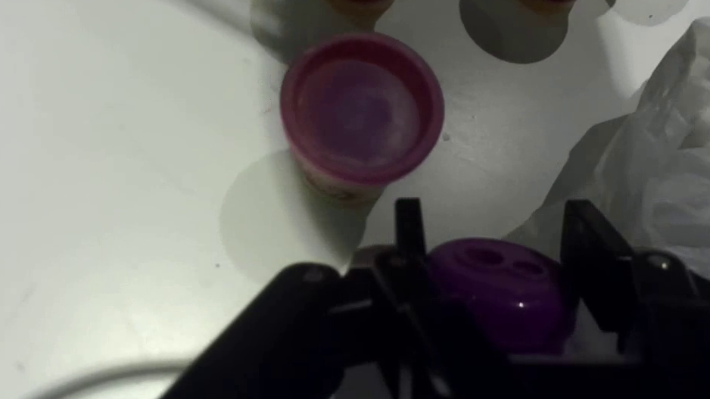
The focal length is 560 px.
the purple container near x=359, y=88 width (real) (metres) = 0.051
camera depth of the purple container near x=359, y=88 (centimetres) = 17.4
